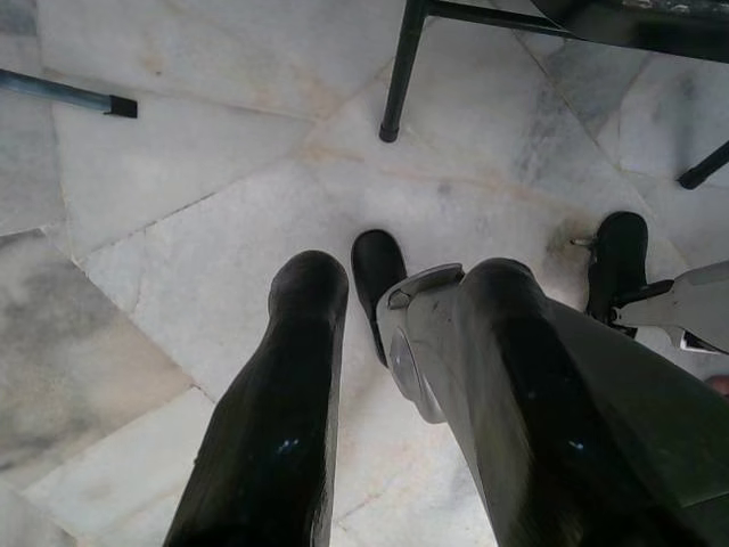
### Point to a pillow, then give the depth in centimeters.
Not in the image

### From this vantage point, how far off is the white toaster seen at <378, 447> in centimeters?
No white toaster in this image

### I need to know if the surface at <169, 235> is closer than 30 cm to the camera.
No

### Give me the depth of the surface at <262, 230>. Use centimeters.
58.6 cm

